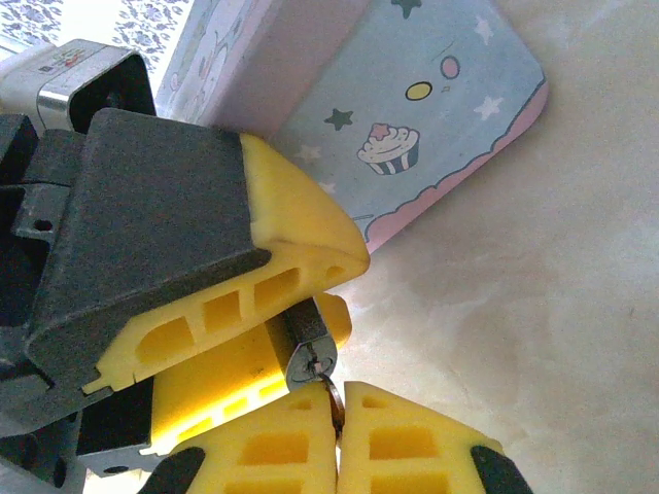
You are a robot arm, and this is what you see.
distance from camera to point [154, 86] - 68.9 centimetres.
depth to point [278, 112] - 10.2 centimetres.
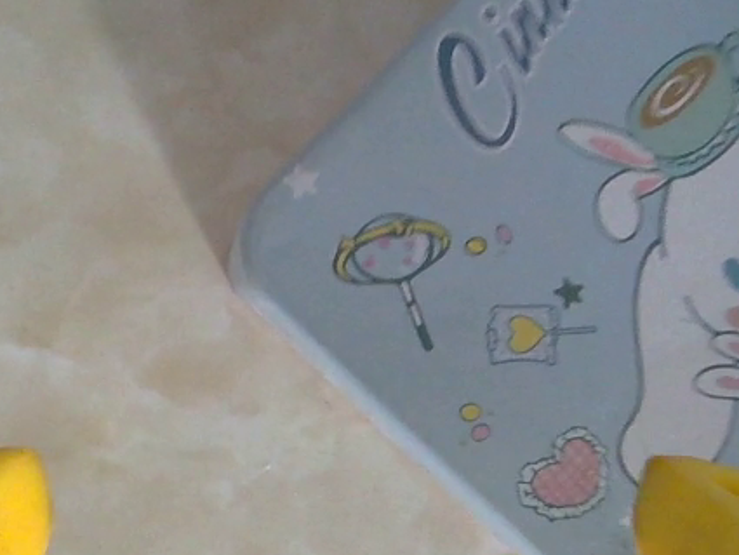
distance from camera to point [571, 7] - 13.9 centimetres.
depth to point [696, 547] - 8.4 centimetres.
